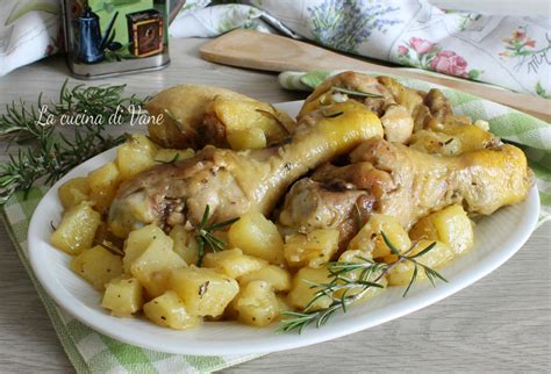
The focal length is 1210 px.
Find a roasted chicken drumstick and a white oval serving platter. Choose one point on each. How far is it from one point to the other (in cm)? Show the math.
Roasted chicken drumstick: at (238, 174), depth ≈ 68.9 cm
White oval serving platter: at (248, 338), depth ≈ 62.3 cm
Difference across the image ≈ 8.6 cm
Depth difference = 68.9 - 62.3 = 6.6 cm
Total distance = √(difference across the image² + depth difference²) = √(8.6² + 6.6²) = 10.8 cm
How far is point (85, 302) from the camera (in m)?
0.647
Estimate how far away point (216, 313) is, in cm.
63.4
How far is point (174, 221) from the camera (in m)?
0.676
